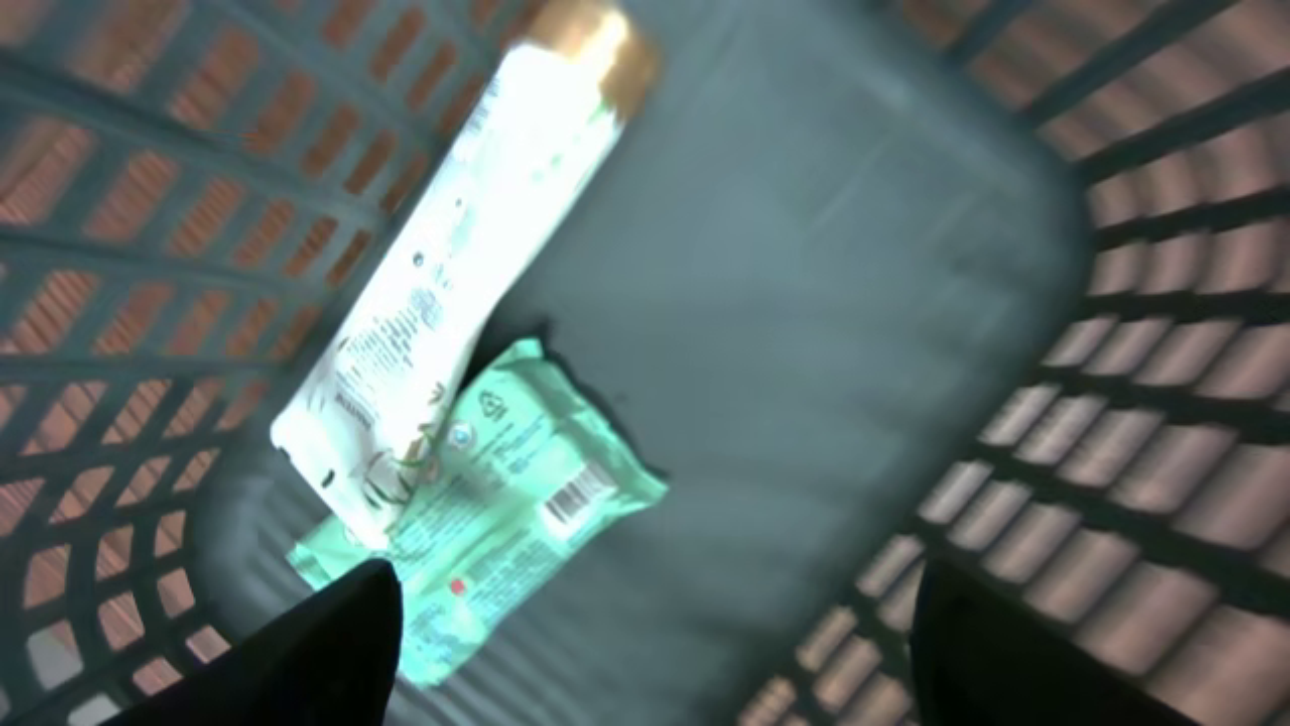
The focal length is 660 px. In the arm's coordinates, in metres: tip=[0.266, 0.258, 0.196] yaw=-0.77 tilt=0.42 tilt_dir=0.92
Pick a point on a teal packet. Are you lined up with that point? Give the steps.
Teal packet: at (535, 476)
Where the gripper would land: (669, 431)
Gap right in the picture ≈ -0.050 m
Gap up in the picture ≈ -0.015 m
Picture right, in the arm's axes = (cos(yaw), sin(yaw)) = (cos(-0.77), sin(-0.77)) = (0.718, -0.696)
Picture up, in the arm's axes = (-sin(yaw), cos(yaw)) = (0.696, 0.718)
Move = gap right × picture right + gap up × picture up = -0.050 × (0.718, -0.696) + (-0.015) × (0.696, 0.718) = (-0.046, 0.024) m
Goal = tip + move = (0.266, 0.258) + (-0.046, 0.024) = (0.220, 0.282) m
Distance to move = √((-0.046)² + 0.024²) = 0.052 m
Lined up (within 0.02 m)? 0.052 ≥ 0.02, so no
